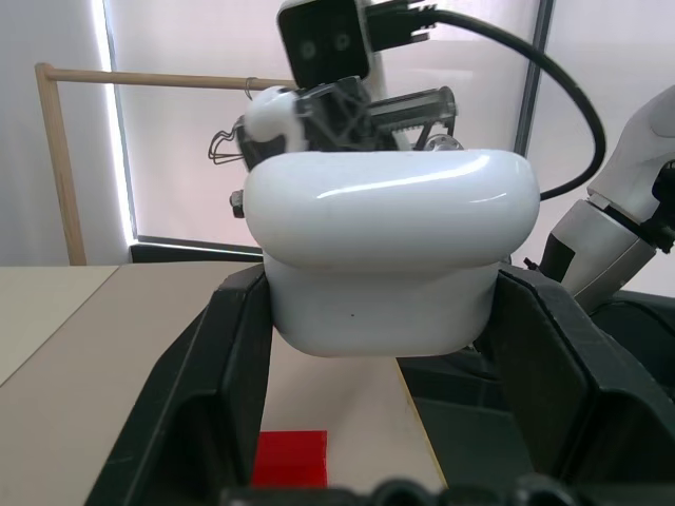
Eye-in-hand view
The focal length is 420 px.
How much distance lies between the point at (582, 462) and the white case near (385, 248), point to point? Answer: Looks like 47 mm.
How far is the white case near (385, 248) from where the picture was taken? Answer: 75 mm, roughly.
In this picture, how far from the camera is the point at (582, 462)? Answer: Looks like 65 mm.
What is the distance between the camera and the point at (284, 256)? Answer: The point at (284, 256) sits about 78 mm away.
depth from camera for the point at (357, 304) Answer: Around 88 mm.
